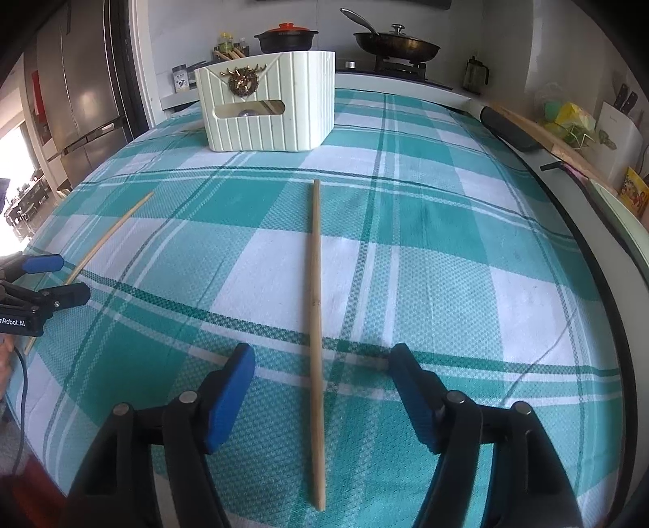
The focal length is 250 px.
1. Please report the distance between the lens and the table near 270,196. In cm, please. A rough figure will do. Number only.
21
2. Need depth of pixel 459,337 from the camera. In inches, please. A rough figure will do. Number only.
5
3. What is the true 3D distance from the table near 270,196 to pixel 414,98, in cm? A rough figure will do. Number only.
62
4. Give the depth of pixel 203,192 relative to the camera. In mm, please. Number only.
218
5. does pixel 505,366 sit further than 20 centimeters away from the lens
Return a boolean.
False
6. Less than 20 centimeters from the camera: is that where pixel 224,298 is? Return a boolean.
True
